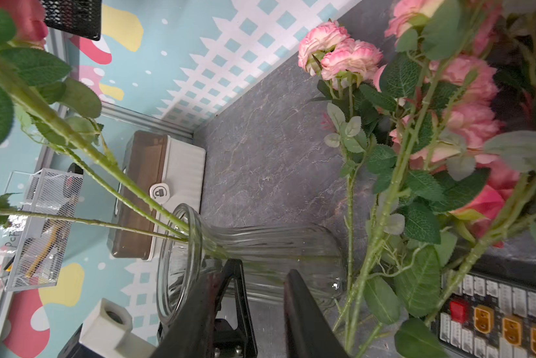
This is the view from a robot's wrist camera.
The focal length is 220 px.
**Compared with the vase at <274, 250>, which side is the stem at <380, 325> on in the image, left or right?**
right

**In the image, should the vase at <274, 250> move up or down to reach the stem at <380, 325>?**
down

